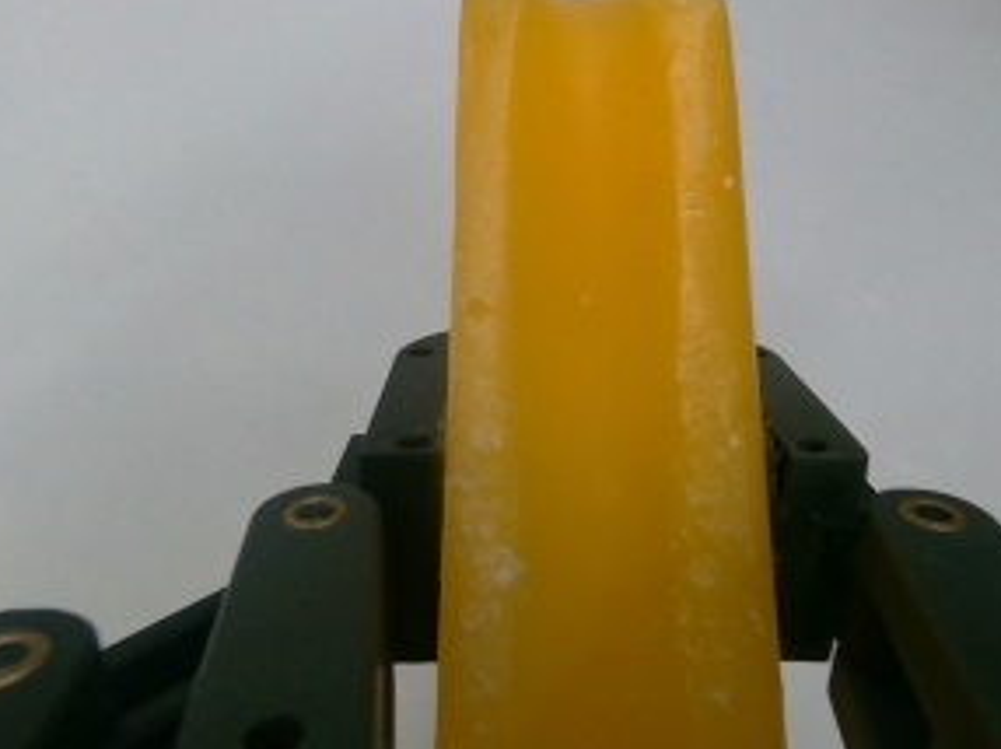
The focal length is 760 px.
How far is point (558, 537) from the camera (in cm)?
7.4
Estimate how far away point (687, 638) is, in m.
0.071
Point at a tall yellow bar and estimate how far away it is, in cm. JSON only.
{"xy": [610, 705], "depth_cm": 6.9}
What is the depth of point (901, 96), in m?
0.261
